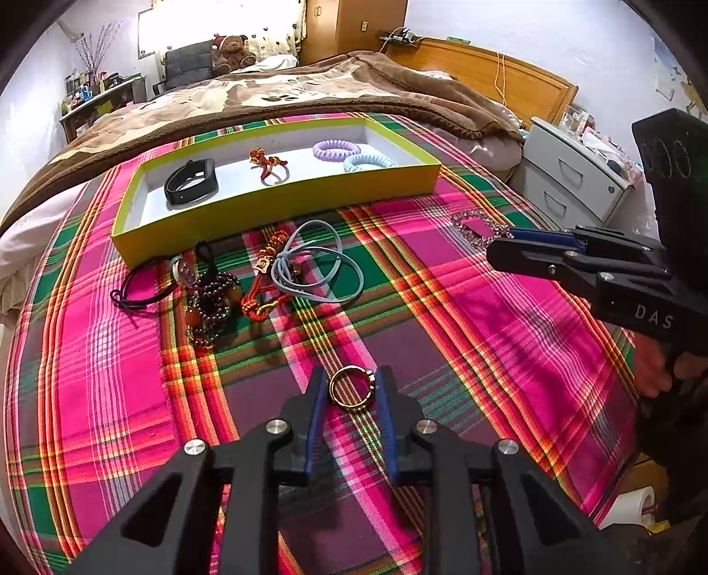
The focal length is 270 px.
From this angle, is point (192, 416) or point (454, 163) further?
point (454, 163)

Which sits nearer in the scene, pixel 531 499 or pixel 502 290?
pixel 531 499

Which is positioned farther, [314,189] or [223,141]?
[223,141]

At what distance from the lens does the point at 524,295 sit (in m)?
0.177

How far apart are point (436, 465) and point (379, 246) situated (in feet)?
0.499

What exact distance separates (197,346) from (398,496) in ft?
0.408

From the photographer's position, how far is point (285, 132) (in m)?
0.264

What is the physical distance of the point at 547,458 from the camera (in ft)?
0.343

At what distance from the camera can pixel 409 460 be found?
68mm

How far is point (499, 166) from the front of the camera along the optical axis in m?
0.702

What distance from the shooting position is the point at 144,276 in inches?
6.00

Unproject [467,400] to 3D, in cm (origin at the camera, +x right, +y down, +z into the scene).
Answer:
(6.1, 5.0, 12.6)

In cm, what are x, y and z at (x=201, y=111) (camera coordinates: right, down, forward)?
(-45.7, -59.7, 58.7)

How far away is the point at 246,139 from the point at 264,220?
0.150 meters

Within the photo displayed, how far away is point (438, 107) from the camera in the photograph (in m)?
0.583

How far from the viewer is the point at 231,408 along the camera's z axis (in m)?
0.114

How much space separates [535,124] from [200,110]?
1.093m

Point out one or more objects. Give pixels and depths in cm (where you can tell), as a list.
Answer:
- blue coil tie [361,159]
- black band [191,182]
- purple coil tie [336,149]
- paper roll [633,509]
- plaid cloth [487,319]: 15.9 cm
- brown blanket [310,89]: 84.4 cm
